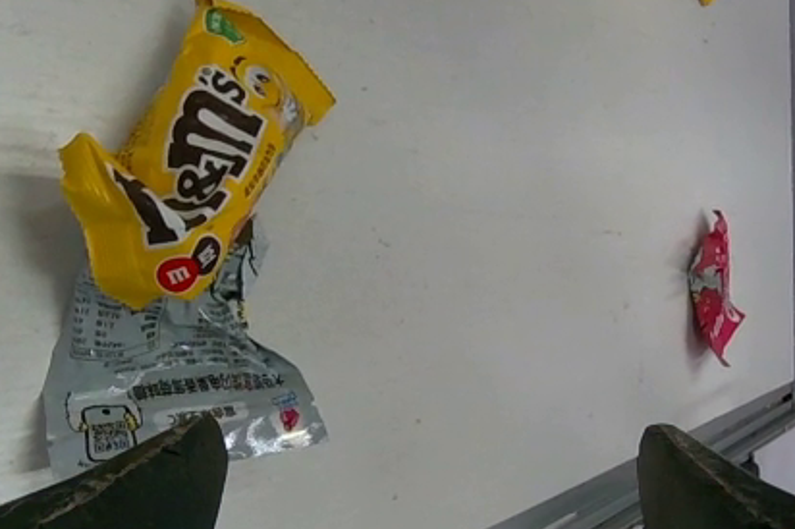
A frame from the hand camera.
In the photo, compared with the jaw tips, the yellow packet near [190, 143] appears higher.
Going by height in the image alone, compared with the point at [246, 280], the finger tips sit lower.
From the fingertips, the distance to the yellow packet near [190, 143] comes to 14.3 cm.
